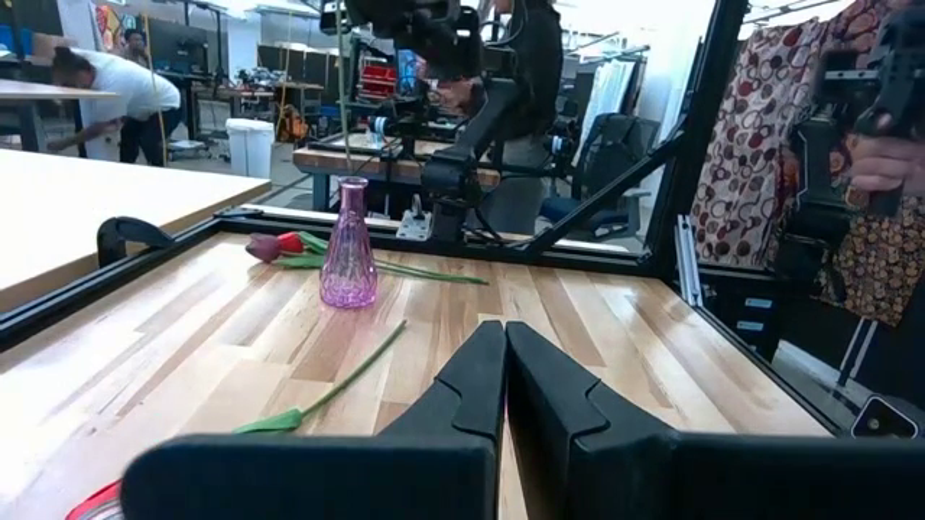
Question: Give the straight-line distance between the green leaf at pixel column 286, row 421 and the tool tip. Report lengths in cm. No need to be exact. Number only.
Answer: 30

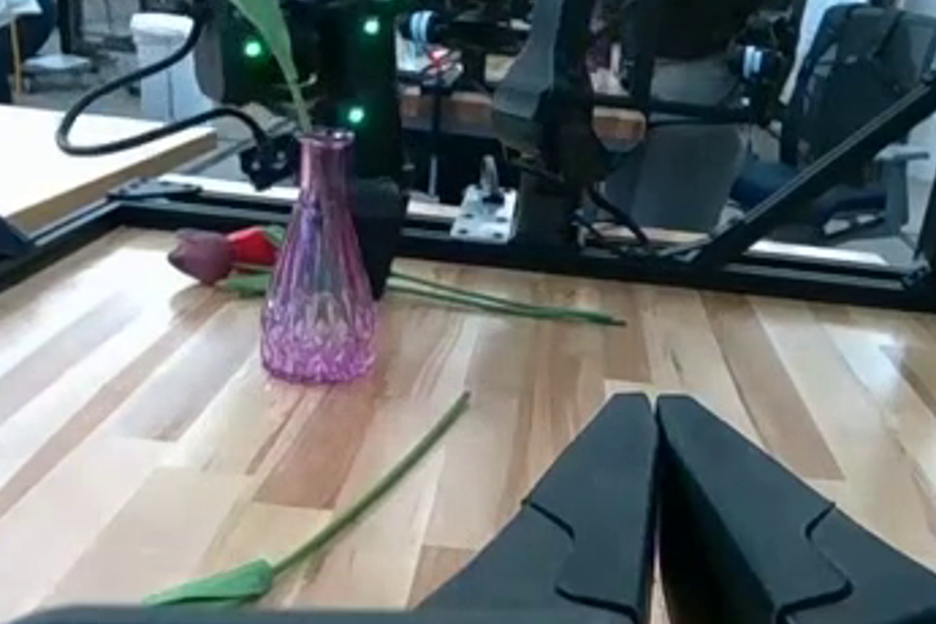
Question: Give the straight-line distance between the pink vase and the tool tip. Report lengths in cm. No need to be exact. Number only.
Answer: 45

